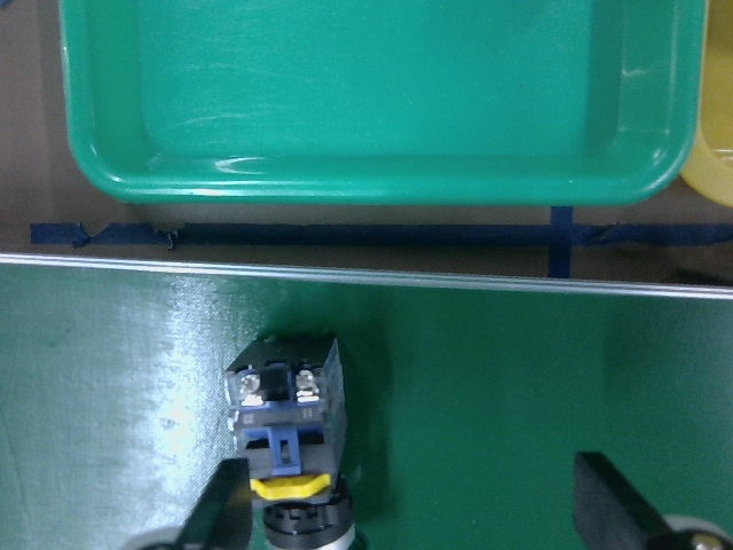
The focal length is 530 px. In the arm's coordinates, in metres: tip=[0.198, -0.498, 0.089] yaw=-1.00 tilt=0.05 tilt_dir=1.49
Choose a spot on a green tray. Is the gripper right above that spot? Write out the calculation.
Green tray: at (380, 102)
Going straight down, the gripper lands at: (405, 434)
Gap right in the picture: about -0.007 m
Gap up in the picture: about 0.127 m
Picture right, in the arm's axes = (cos(yaw), sin(yaw)) = (cos(-1.00), sin(-1.00)) = (0.540, -0.841)
Picture up, in the arm's axes = (-sin(yaw), cos(yaw)) = (0.841, 0.540)
Move = gap right * picture right + gap up * picture up = -0.007 * (0.540, -0.841) + 0.127 * (0.841, 0.540) = (0.103, 0.074) m
New position = tip + move = (0.198, -0.498) + (0.103, 0.074) = (0.301, -0.424) m
Length of the move = sqrt(0.103^2 + 0.074^2) = 0.127 m
Lined up (within 0.02 m)? 0.127 >= 0.02, so no
